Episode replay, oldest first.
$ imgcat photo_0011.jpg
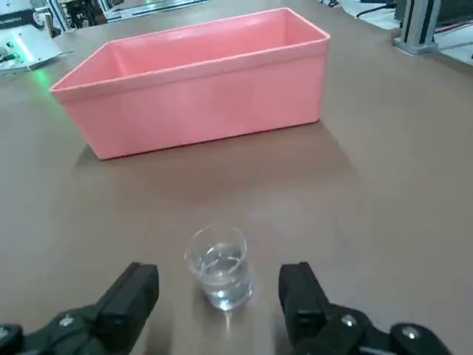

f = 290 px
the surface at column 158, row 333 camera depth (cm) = 19.1
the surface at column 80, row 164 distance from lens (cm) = 38.5
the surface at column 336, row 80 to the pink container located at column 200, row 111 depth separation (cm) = 12.6
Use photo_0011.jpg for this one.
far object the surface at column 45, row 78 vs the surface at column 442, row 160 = surface at column 45, row 78
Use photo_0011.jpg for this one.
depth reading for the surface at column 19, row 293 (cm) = 23.5
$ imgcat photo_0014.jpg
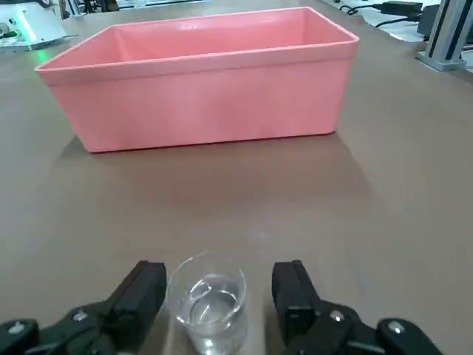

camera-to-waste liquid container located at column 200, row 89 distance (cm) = 28.9
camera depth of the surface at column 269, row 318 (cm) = 17.2
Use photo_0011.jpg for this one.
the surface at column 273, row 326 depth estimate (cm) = 18.3
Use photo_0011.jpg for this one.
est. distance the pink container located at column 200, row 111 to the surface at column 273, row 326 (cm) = 24.8
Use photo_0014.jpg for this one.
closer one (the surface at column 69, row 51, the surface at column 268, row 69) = surface at column 268, row 69
